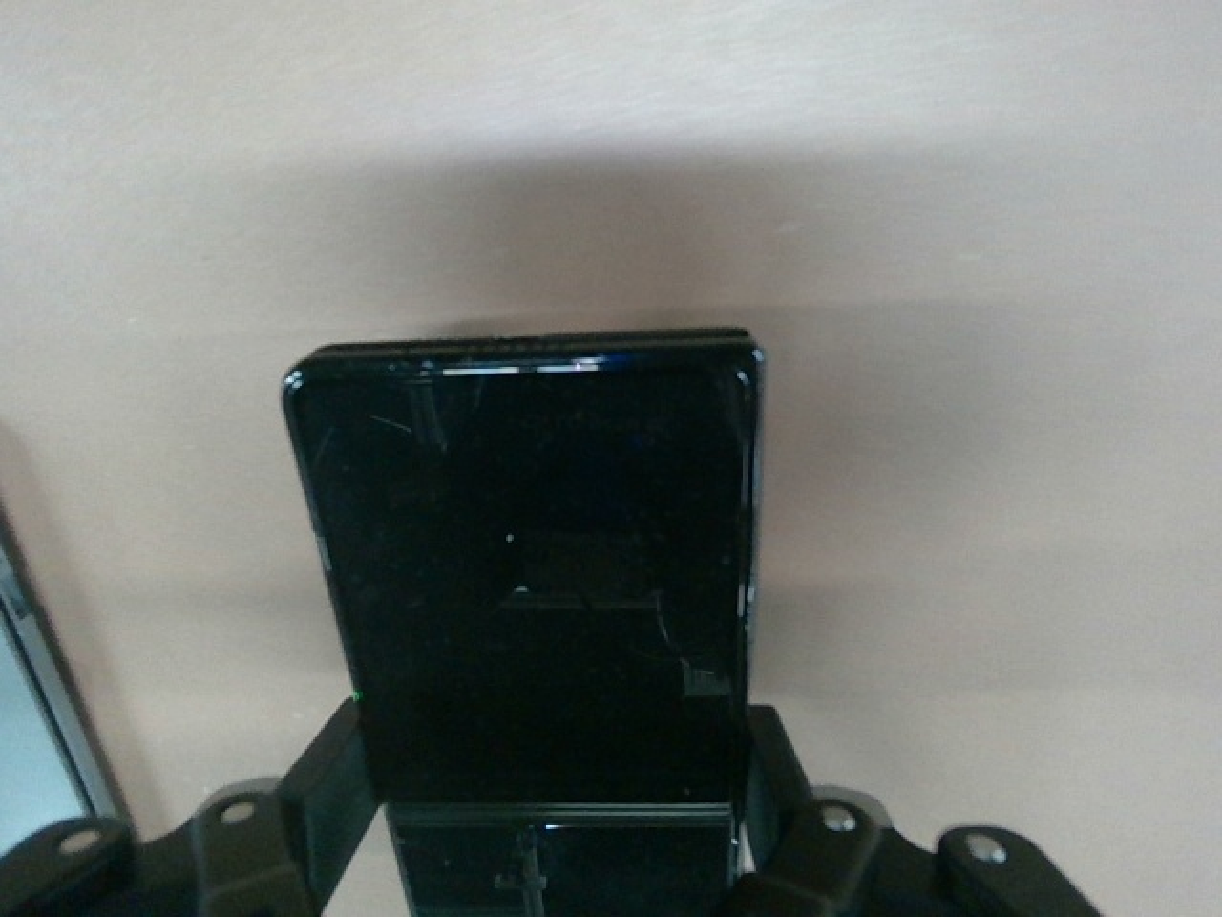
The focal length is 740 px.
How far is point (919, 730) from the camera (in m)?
0.187
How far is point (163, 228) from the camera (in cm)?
15.2
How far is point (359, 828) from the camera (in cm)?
13.7
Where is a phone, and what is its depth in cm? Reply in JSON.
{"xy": [531, 505], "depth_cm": 11.5}
